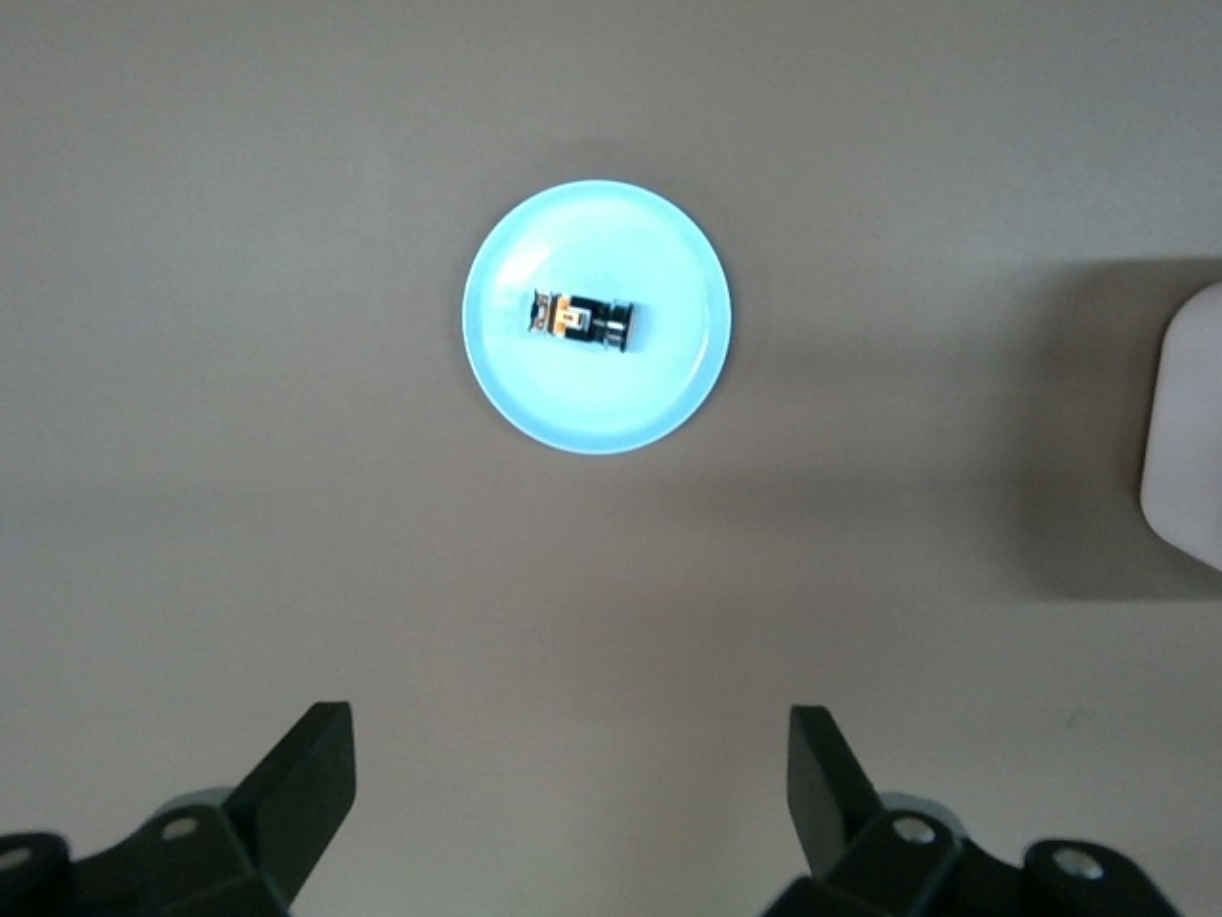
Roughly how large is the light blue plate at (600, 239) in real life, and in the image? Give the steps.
Actual span ≈ 18.6 cm
Edge pixels: (596, 182), (596, 453)
Span in the image = 453 - 182 = 271 px
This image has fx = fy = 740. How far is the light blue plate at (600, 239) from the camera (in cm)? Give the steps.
Distance = focal length * actual span / span in the image = 740 * 18.6 / 271 = 50.8 cm
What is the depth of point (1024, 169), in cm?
50.6
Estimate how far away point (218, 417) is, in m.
0.546
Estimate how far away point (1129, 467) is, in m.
0.554
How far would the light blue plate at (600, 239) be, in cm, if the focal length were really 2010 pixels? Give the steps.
Distance = focal length * actual span / span in the image = 2010 * 18.6 / 271 = 138.0 cm
